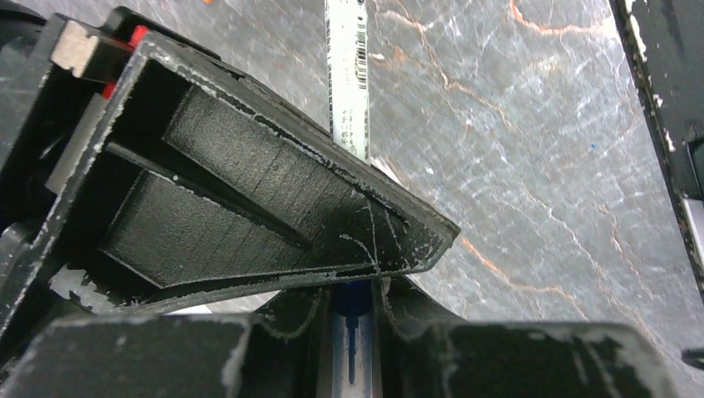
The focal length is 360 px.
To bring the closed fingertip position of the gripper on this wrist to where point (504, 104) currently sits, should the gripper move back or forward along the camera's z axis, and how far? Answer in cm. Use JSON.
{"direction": "forward", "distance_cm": 12.7}

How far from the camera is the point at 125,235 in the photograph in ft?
0.304

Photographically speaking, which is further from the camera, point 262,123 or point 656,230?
point 656,230

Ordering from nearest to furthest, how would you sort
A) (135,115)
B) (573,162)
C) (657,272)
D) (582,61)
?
(135,115), (582,61), (573,162), (657,272)

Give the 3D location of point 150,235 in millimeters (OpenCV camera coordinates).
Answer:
(-54, 9, 92)

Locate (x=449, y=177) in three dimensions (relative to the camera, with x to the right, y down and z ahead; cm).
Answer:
(8.4, -2.1, 32.9)

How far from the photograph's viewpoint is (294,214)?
0.090m

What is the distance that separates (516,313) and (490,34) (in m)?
0.287

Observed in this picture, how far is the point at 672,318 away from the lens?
1.052 feet

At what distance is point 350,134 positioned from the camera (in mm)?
96

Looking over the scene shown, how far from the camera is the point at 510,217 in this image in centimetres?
32.7

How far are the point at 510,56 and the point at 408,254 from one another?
225 millimetres

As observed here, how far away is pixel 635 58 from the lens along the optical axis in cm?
23.0

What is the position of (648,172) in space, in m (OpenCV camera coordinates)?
(0.216, -0.020, 0.263)

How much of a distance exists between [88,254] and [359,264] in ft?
0.227

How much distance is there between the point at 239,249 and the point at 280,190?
0.063 feet

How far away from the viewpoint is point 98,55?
0.229 feet

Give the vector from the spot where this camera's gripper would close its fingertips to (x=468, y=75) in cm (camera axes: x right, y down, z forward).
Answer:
(8.7, -11.5, 12.6)

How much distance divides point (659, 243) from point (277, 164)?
1.097ft

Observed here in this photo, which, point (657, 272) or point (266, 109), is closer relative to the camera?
point (266, 109)

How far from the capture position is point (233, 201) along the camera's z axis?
0.085 meters

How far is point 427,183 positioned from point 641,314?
233 mm

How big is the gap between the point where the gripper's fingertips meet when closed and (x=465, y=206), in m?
0.218

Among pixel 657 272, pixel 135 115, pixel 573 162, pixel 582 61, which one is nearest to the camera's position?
pixel 135 115

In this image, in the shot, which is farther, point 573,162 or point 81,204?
point 573,162

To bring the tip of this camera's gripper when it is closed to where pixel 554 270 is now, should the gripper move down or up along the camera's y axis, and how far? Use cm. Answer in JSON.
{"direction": "down", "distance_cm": 4.9}

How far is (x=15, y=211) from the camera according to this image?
0.288ft
